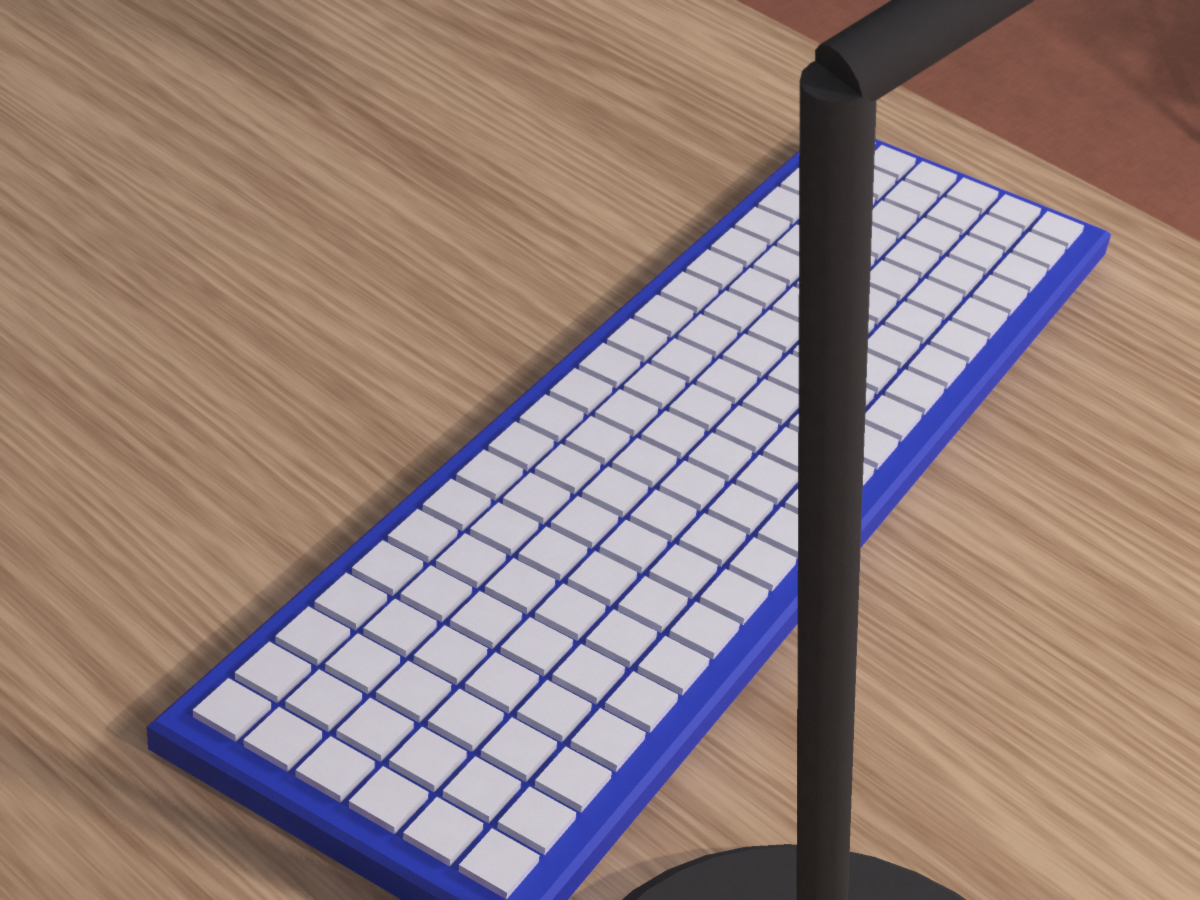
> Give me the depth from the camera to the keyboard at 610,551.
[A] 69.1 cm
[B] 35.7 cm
A
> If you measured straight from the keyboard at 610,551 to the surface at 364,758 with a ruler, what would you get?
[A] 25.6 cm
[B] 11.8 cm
B
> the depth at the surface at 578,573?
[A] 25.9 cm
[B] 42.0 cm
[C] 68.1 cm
C
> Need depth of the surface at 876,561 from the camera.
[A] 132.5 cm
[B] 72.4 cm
B
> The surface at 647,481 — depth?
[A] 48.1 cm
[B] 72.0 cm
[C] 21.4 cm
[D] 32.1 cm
B
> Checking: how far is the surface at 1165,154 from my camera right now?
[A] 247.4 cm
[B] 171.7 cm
A
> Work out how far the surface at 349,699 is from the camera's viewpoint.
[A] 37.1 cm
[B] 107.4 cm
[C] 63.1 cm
C
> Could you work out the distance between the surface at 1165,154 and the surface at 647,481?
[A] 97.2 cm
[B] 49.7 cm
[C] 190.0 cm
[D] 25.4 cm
C
